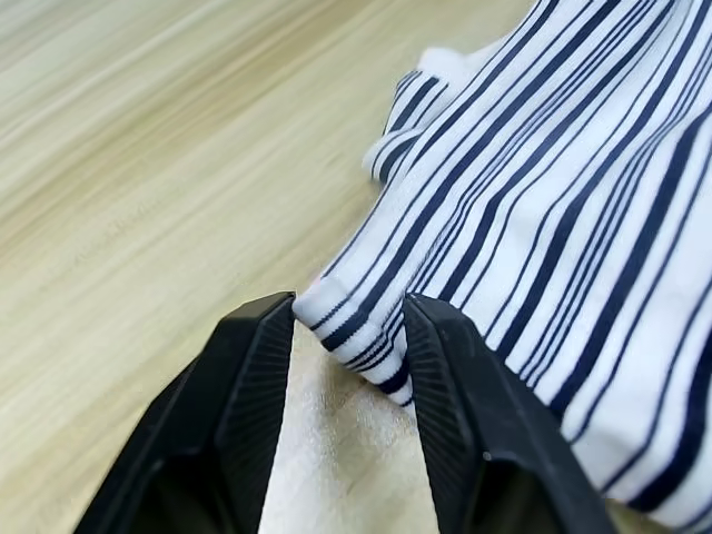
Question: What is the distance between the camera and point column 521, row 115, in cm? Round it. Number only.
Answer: 13

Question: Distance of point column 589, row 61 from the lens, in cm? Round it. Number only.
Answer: 14

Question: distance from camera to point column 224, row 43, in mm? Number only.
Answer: 220

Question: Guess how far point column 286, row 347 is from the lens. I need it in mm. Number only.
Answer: 91

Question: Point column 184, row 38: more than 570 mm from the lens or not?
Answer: No

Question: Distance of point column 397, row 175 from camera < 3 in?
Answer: No

